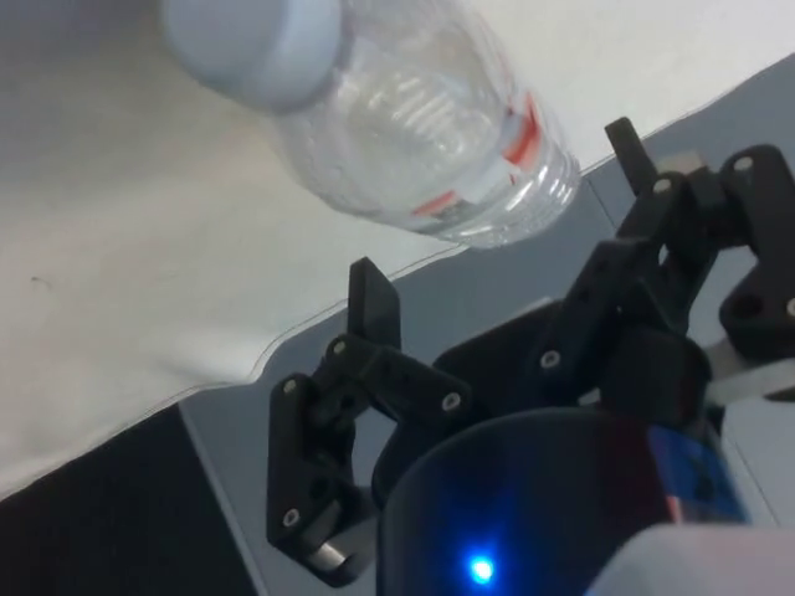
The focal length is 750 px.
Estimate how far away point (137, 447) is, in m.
1.171
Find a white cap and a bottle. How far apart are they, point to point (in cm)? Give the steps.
White cap: at (266, 52), depth ≈ 14.0 cm
Bottle: at (399, 111), depth ≈ 17.4 cm
Offset across the image ≈ 2.4 cm
Depth offset = 17.4 - 14.0 = 3.4 cm
Straight-line distance = sqrt(offset across the image^2 + depth offset^2) = sqrt(2.4^2 + 3.4^2) = 4.2 cm
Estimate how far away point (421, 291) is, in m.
1.180
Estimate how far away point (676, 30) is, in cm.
36.8
